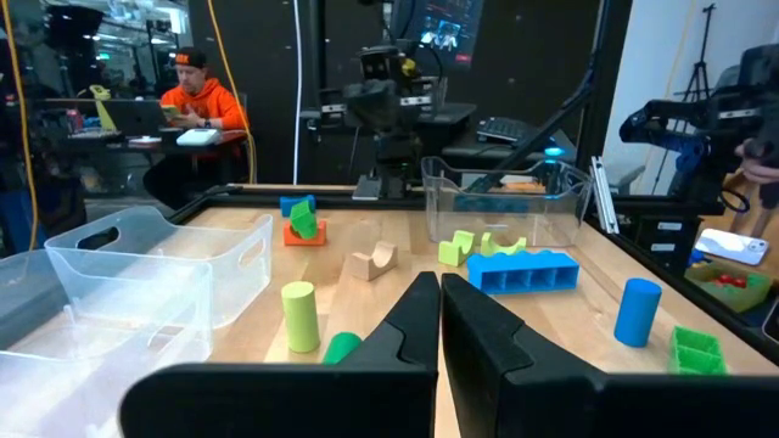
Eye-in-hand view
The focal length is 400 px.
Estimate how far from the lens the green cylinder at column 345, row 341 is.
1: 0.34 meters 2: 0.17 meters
1
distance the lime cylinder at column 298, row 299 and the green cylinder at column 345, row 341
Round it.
0.06 meters.
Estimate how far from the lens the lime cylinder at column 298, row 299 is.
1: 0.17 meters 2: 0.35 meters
2
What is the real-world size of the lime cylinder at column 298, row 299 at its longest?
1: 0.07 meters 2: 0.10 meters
1
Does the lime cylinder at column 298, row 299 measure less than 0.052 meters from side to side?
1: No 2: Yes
2
